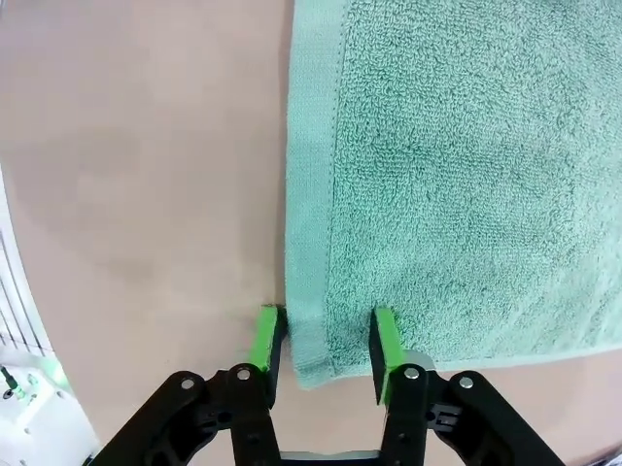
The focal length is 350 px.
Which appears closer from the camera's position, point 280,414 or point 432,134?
point 432,134

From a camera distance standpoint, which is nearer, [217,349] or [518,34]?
[518,34]

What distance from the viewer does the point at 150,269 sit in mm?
144

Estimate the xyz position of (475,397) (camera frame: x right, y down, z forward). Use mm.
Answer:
(46, 45, 86)

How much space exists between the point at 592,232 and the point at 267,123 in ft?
0.53

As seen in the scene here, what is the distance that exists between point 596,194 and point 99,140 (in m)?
0.22

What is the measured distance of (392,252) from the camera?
0.14 meters

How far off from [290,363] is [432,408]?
3.40 inches

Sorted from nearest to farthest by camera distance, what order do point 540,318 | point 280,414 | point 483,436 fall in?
point 483,436 → point 540,318 → point 280,414

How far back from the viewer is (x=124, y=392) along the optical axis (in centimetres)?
17.8

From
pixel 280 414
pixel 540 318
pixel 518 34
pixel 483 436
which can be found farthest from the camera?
pixel 280 414

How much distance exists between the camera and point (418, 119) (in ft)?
0.39

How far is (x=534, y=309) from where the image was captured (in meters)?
0.15

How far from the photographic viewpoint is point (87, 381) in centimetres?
17.6

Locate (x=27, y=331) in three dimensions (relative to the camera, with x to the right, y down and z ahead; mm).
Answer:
(-370, 117, 336)

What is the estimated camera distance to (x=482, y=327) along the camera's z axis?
6.16 inches

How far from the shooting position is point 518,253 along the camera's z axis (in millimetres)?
140

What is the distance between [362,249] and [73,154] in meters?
0.13

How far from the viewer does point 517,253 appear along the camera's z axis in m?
0.14

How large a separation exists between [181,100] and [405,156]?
8.6 cm

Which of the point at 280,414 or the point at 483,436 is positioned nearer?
the point at 483,436

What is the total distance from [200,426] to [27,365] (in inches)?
17.40

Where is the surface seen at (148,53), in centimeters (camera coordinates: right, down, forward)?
(-6.2, -7.0, 10.9)
